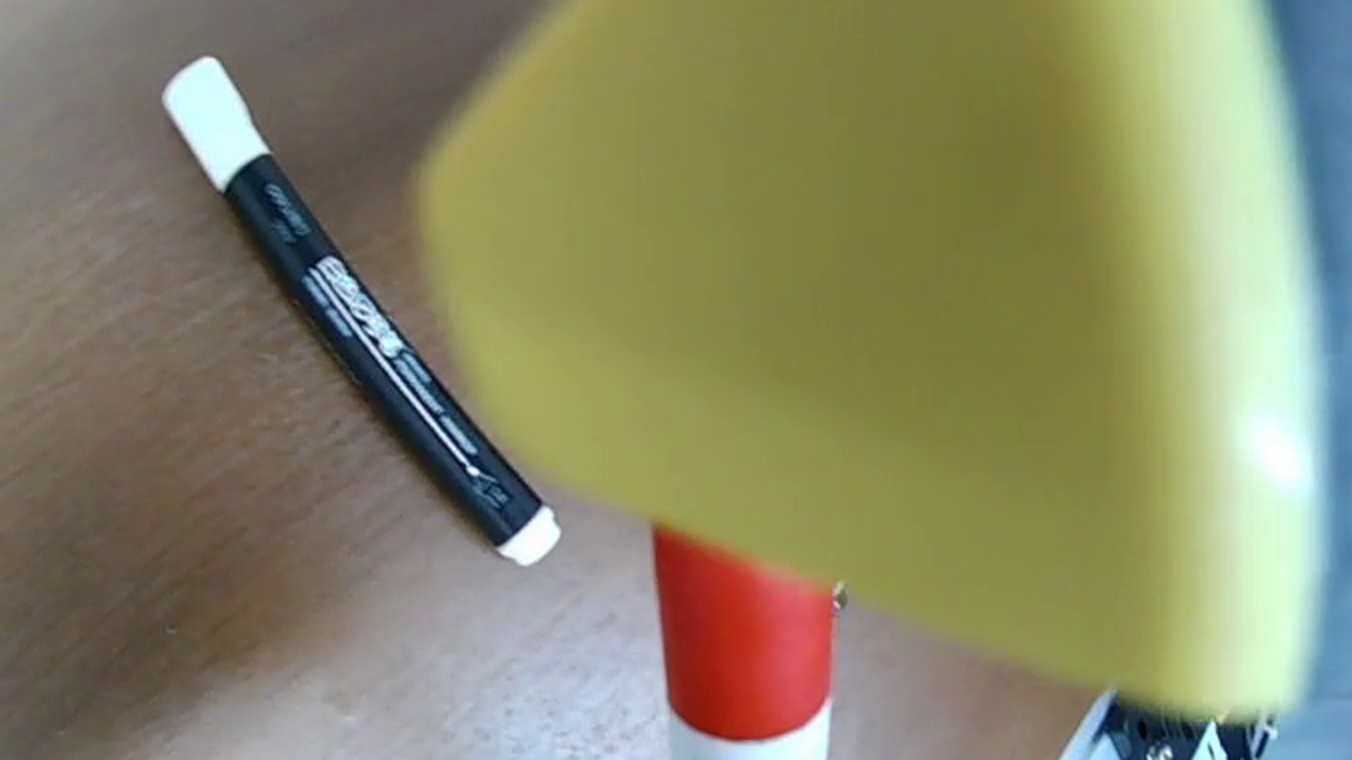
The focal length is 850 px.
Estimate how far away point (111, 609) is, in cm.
13.6
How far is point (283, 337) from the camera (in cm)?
16.9
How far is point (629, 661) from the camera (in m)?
0.203
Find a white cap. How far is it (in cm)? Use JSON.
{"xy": [203, 101], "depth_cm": 15.0}
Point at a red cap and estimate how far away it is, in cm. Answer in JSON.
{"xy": [747, 629], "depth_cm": 6.2}
